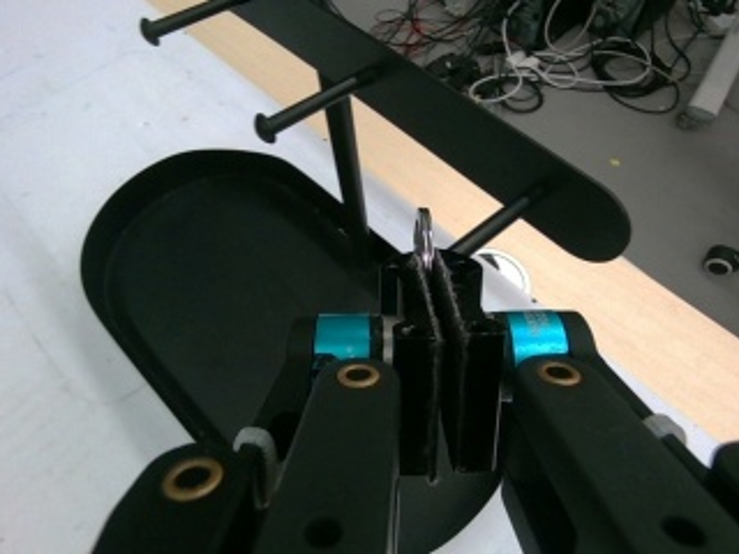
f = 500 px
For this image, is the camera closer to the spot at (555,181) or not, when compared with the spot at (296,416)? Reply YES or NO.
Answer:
NO
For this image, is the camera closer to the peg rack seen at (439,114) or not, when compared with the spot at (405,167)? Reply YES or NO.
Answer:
YES
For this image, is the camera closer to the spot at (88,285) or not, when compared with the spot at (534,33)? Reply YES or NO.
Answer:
YES
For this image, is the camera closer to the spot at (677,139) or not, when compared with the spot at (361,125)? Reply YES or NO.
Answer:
NO
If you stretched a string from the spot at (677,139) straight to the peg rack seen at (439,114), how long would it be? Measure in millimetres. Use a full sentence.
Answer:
In the real scene, the spot at (677,139) and the peg rack seen at (439,114) are separated by 1484 mm, point to point.
